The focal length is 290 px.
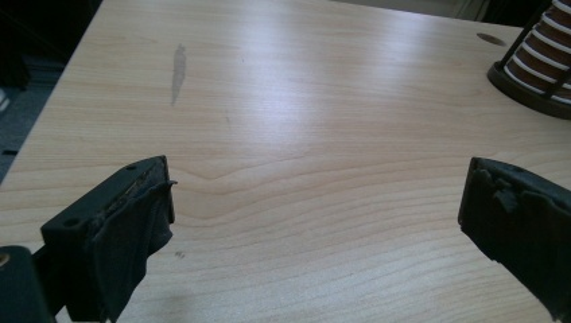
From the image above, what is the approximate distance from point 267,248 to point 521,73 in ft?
1.11

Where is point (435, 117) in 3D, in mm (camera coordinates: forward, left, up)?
(254, -131, 38)

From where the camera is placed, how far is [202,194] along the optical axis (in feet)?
0.50

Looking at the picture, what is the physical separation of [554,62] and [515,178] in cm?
31.2

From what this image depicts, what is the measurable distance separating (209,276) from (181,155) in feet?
0.25

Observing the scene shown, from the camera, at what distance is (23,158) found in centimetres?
15.1

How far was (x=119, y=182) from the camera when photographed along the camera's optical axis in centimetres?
7.1

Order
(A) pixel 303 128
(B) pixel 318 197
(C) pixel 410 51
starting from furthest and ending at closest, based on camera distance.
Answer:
(C) pixel 410 51 → (A) pixel 303 128 → (B) pixel 318 197

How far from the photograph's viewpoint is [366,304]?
0.416 ft

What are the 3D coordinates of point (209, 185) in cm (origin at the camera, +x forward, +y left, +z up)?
(15.9, 4.1, -1.3)

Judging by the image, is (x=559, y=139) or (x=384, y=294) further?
(x=559, y=139)

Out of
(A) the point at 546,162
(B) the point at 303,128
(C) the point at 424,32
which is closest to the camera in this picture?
(B) the point at 303,128

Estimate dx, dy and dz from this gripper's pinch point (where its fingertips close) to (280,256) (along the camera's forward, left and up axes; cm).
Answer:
(2.3, 1.2, -3.7)

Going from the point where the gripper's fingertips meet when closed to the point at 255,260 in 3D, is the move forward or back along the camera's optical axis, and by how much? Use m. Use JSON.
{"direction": "forward", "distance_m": 0.019}

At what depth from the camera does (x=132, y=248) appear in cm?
7.0

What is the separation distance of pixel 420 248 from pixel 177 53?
239mm

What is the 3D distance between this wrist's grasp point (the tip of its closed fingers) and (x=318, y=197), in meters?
0.06

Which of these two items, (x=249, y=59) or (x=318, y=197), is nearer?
(x=318, y=197)

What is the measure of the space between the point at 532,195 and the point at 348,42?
313 millimetres

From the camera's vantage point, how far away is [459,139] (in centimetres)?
23.7

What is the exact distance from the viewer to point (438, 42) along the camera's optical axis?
0.41 metres

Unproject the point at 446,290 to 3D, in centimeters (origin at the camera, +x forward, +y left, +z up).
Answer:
(13.8, -7.7, -6.1)

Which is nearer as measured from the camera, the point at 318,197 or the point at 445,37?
the point at 318,197

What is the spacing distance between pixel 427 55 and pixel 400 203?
0.878 ft

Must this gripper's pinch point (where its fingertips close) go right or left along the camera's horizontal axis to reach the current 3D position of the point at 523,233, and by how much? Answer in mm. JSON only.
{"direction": "right", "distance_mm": 46}

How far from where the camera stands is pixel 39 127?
0.17m

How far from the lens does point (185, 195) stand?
5.94 inches
